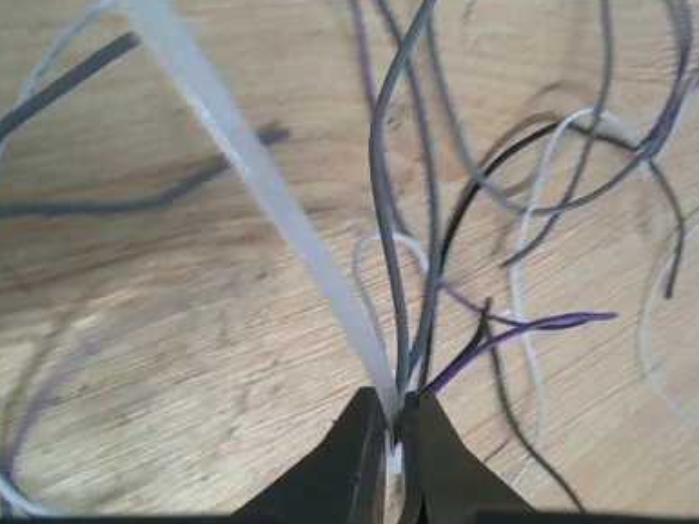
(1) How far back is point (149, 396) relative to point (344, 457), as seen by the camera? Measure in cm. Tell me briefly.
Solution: 7.6 cm behind.
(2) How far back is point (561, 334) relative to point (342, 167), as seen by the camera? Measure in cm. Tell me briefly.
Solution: 8.7 cm behind.
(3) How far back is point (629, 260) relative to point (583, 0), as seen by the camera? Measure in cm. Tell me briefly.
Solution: 5.0 cm behind.
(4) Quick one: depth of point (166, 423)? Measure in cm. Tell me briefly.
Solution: Maybe 18.0 cm.
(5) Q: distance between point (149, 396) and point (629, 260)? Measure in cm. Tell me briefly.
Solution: Roughly 23.1 cm in a straight line.
